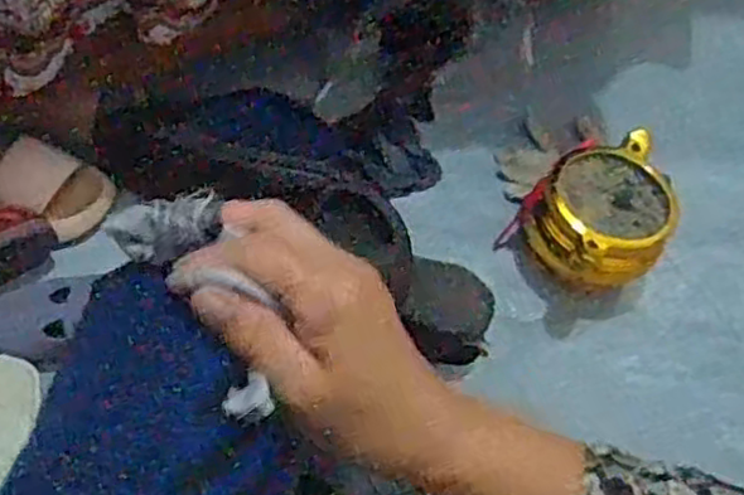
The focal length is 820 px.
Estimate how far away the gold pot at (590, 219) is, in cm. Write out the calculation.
Endpoints: (527, 248), (672, 185)
Actual size ≈ 17.1 cm
Size in pixels = √((672 - 527)² + (248 - 185)²) = 158 px
Depth = focal length × actual size / size in pixels = 820 × 17.1 / 158 = 88.7 cm
